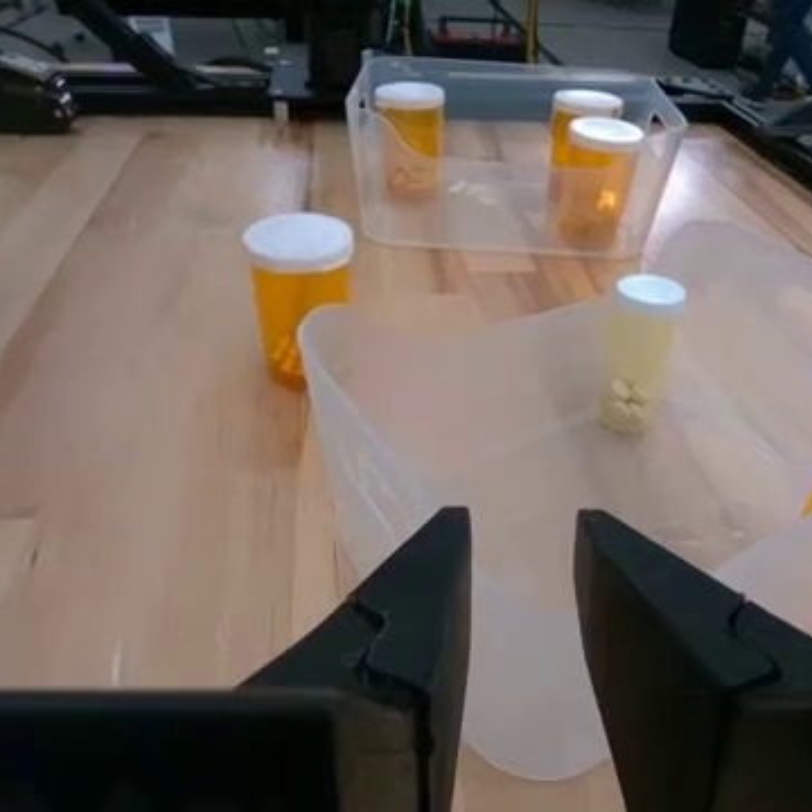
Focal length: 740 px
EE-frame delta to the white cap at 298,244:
left: 7.7 centimetres; up: 1.4 centimetres; forward: 21.0 centimetres
